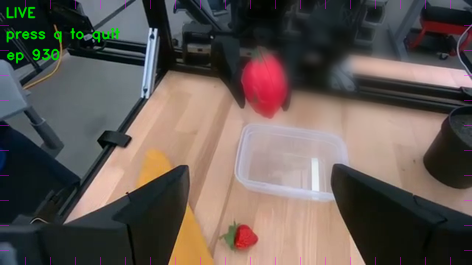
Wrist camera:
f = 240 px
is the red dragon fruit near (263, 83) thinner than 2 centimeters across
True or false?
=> False
